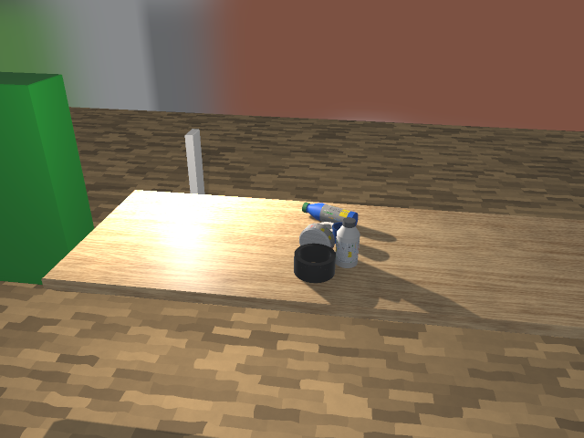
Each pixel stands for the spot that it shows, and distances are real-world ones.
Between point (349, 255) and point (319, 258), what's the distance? 7.4 centimeters
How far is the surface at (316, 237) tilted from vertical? 0°
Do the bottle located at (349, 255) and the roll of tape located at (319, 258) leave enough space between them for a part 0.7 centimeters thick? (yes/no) Yes
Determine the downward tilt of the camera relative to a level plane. 28°
